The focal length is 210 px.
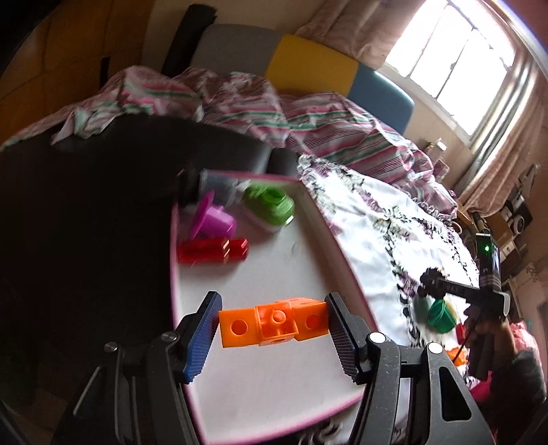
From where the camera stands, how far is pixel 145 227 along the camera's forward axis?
22.6cm

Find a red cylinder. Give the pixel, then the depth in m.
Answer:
(212, 252), 0.202 m

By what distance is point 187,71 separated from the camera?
69.8 cm

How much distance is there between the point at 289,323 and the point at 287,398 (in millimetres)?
118

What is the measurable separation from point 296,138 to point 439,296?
582 millimetres

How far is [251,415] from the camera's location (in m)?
0.134

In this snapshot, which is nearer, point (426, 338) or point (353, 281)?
point (353, 281)

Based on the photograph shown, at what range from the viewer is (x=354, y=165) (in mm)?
625

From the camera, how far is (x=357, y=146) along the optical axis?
62.0 centimetres

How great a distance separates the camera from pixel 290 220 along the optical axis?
0.298 metres

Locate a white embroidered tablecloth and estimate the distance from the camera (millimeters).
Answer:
(383,219), 411 millimeters

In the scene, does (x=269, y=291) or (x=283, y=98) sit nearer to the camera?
(x=269, y=291)

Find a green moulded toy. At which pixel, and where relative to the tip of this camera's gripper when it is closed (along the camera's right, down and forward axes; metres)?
(270, 205), offset (-0.001, -0.075, 0.120)

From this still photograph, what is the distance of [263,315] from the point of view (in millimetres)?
99

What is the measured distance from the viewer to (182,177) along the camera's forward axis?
233 millimetres

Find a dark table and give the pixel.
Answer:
(85, 223)

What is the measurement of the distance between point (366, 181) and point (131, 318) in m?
0.555

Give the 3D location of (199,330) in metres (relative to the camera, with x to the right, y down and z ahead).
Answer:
(-0.030, 0.038, 0.079)

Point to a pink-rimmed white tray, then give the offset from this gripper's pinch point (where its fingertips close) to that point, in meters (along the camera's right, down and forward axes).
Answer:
[346,270], offset (0.090, 0.003, 0.112)

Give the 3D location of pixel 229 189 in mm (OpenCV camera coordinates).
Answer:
(-51, -61, 246)

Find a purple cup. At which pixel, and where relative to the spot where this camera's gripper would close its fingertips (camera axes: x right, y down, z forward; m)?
[214, 221], offset (-0.061, -0.054, 0.086)

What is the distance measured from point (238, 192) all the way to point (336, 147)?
510mm

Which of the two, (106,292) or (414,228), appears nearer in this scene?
(106,292)
